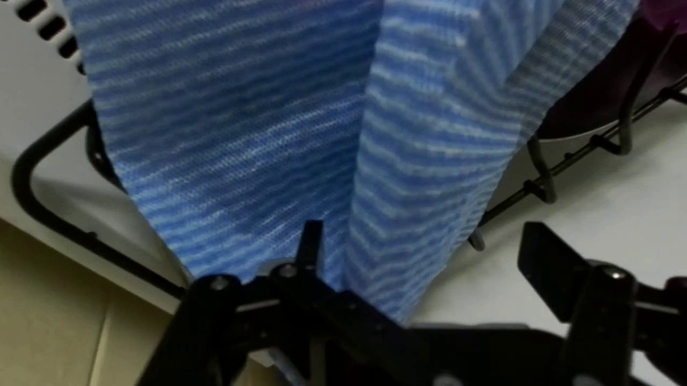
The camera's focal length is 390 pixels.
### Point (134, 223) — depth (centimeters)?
21.7

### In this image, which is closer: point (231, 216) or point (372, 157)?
point (372, 157)

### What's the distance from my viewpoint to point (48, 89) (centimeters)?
19.2

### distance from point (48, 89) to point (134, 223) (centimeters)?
7.7

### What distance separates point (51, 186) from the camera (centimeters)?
18.9

